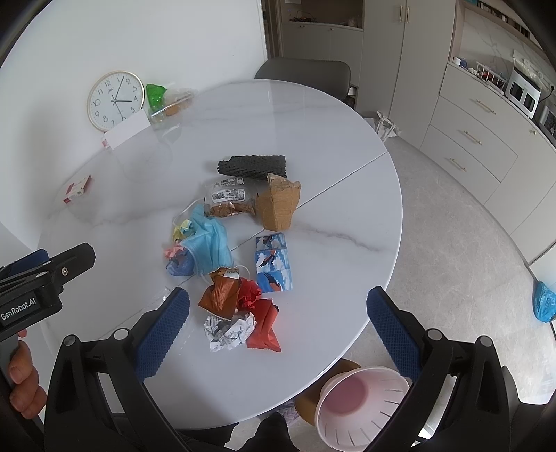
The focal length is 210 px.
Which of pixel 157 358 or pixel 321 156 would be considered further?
pixel 321 156

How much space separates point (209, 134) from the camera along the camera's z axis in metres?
0.554

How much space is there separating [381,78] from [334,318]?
1.979 meters

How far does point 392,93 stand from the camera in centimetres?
136.7

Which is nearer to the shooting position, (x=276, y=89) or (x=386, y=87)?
(x=276, y=89)

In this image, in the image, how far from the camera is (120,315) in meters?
0.291

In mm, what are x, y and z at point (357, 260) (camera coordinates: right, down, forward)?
(130, 50, 325)

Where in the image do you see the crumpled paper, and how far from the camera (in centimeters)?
[229, 330], 23.4 centimeters

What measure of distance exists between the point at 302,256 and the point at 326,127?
1.270 feet

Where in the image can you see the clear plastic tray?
(161, 295)

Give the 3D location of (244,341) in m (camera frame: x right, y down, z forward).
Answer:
(-0.040, 0.139, 0.237)

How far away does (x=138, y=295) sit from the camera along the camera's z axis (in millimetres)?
313

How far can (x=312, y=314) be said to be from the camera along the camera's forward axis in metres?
0.288

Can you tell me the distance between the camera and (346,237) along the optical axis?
348 millimetres

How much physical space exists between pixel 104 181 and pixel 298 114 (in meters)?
0.646

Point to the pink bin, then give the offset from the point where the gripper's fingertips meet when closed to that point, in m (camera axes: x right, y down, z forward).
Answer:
(361, 403), offset (0.283, 0.542, 0.365)

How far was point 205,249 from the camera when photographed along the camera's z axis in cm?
32.5

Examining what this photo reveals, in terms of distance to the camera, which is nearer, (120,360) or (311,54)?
(120,360)

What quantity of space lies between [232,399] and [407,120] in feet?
6.781

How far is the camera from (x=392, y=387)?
1.330 ft
